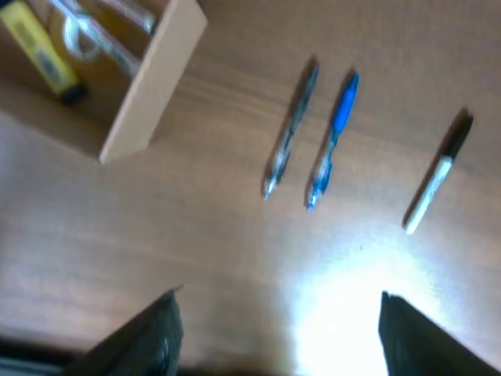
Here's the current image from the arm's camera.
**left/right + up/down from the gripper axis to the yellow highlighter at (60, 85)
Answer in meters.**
Left: 0.204 m, up: 0.029 m.

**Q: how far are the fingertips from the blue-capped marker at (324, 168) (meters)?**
0.266 m.

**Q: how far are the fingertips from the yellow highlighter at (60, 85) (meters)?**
0.317 m.

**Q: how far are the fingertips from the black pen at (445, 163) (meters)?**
0.314 m.

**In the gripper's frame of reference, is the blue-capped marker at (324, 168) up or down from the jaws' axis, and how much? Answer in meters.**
Down: 0.058 m.

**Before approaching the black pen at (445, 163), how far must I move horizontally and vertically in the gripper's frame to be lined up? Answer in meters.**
Right: 0.168 m, down: 0.053 m.

